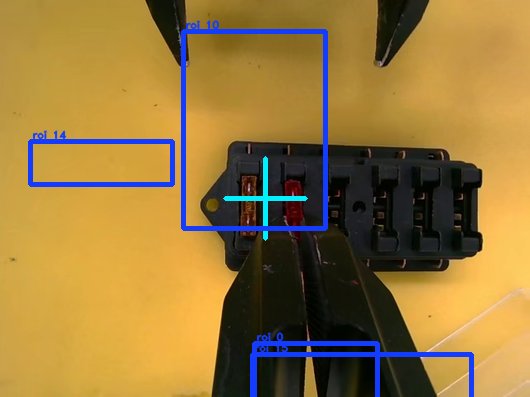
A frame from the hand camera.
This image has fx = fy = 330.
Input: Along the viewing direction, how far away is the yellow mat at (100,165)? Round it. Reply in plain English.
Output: It's 0.12 m away.
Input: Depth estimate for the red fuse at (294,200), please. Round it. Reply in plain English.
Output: Somewhere near 0.10 m.
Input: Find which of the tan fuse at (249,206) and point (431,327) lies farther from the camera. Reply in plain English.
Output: Point (431,327).
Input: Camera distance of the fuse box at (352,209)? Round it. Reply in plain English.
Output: It's 0.11 m away.
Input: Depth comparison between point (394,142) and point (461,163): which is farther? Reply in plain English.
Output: Point (394,142), it's more distant.
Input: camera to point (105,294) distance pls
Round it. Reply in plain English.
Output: About 0.12 m from the camera.
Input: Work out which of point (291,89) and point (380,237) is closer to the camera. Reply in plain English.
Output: Point (380,237) is nearer the lens.
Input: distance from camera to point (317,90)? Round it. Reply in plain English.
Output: The depth is 0.13 m.
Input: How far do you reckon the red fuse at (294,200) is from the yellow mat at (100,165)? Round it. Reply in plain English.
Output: I'd say 0.08 m.
